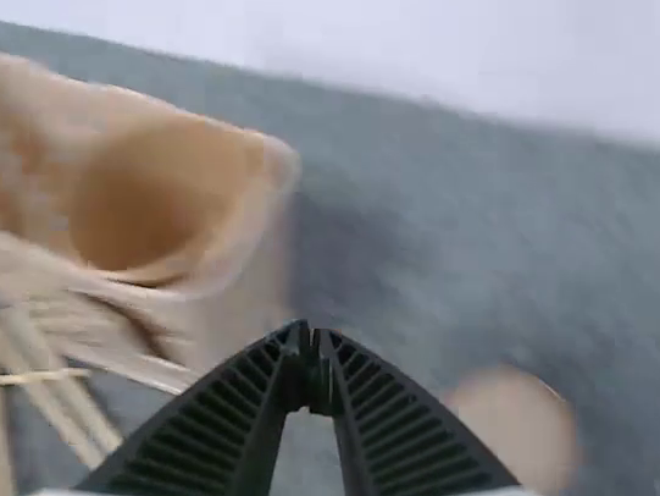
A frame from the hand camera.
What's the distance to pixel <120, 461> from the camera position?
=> 3.3 in
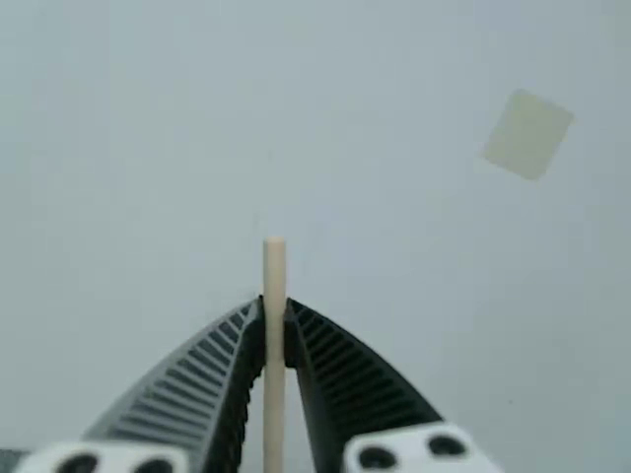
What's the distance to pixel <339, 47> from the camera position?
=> 10.8 in
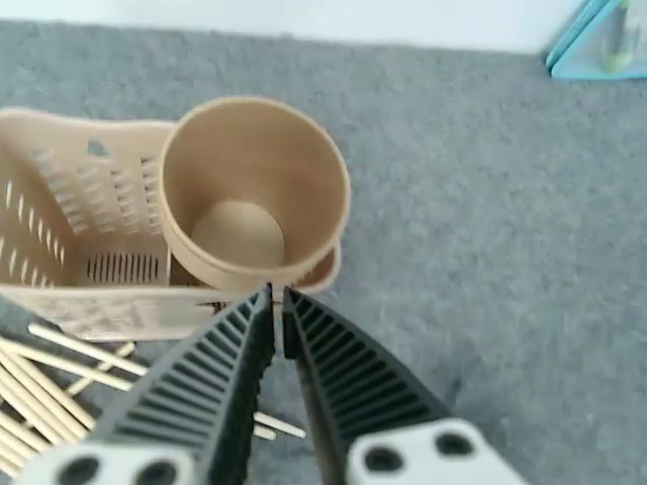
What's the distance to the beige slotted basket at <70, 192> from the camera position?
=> 9.9 in
